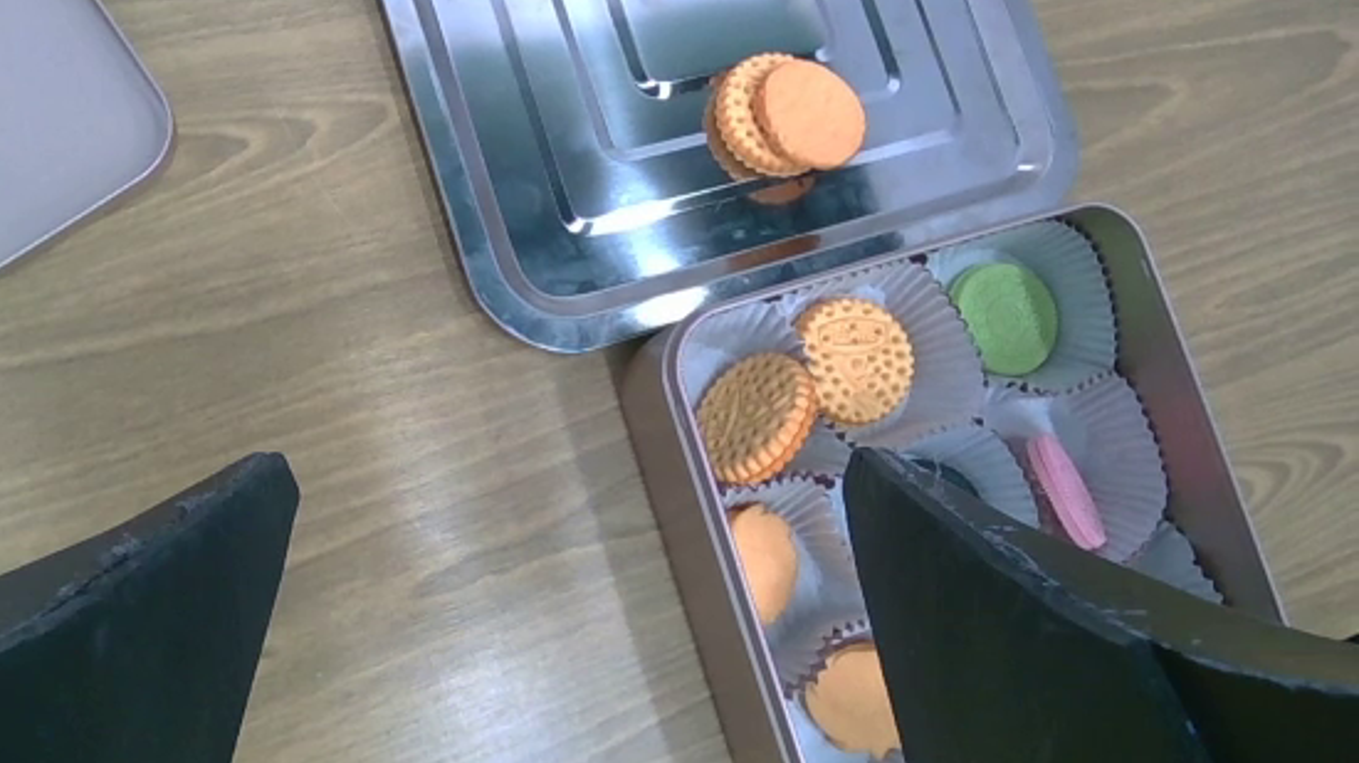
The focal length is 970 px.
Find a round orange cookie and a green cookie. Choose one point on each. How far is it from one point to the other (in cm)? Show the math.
Round orange cookie: at (757, 408), depth ≈ 32.5 cm
Green cookie: at (1004, 302), depth ≈ 37.7 cm
Gap across the image ≈ 11.4 cm
Depth gap = 37.7 - 32.5 = 5.2 cm
Total distance = √(gap across the image² + depth gap²) = √(11.4² + 5.2²) = 12.5 cm
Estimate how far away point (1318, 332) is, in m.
0.425
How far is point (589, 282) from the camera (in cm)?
35.2
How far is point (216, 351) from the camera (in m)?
0.322
